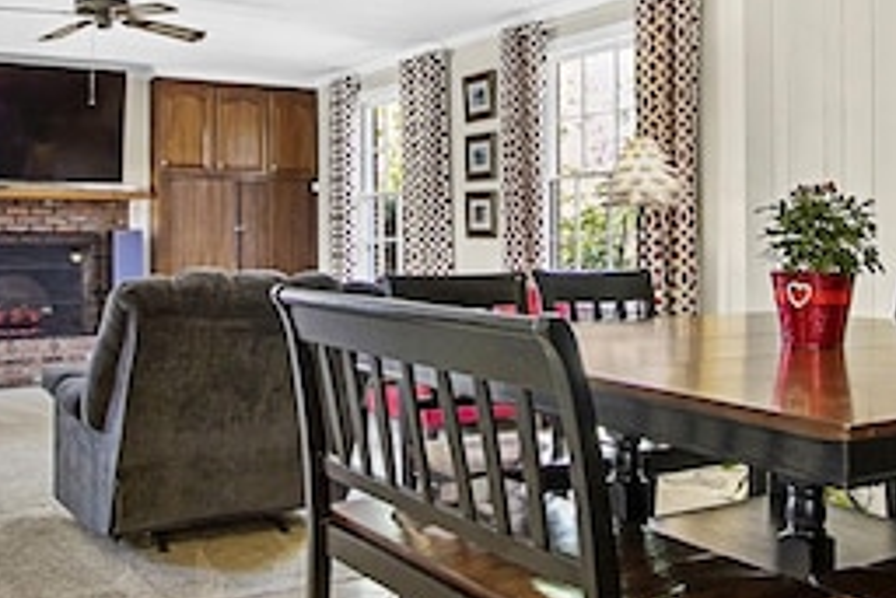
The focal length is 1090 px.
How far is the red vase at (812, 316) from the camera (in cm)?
213.7
